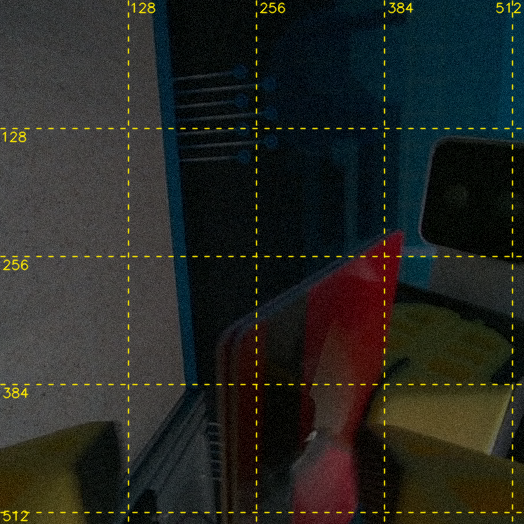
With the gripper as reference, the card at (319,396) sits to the right.
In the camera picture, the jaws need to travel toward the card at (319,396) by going up.
